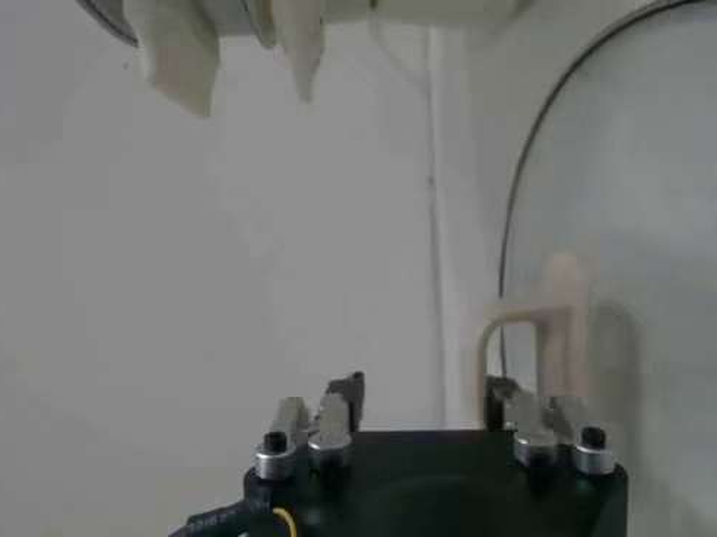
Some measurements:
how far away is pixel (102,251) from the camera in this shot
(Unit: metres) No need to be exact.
About 0.54m
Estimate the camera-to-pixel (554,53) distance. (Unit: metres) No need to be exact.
About 0.25m
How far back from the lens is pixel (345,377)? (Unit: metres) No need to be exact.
About 0.59m
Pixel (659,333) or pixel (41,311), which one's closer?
Pixel (659,333)
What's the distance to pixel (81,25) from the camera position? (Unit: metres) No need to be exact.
About 0.51m
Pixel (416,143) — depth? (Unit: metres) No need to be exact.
About 0.56m
